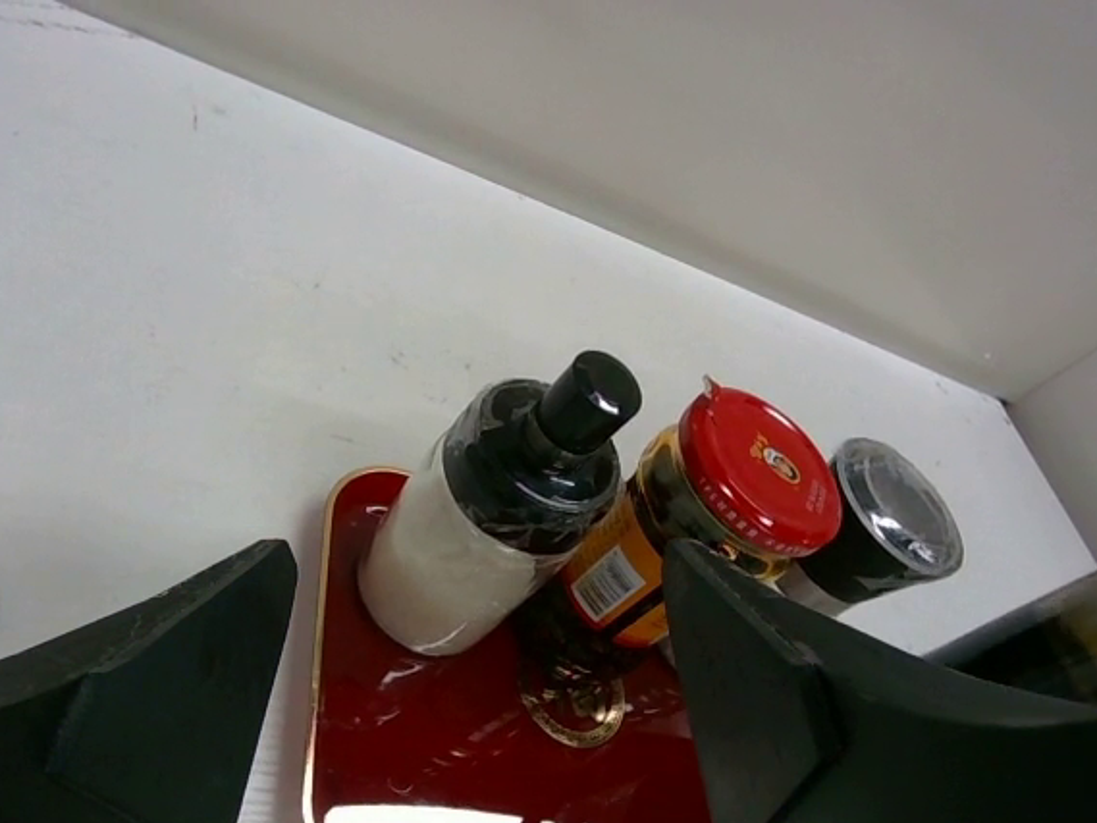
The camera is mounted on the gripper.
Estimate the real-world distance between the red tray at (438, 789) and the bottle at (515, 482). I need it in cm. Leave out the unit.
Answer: 12.8
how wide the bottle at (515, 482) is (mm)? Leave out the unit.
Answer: 58
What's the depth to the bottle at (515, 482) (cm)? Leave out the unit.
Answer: 23.3
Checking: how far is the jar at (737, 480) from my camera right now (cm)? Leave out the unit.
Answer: 24.0
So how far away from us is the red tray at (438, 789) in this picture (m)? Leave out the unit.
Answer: 0.281
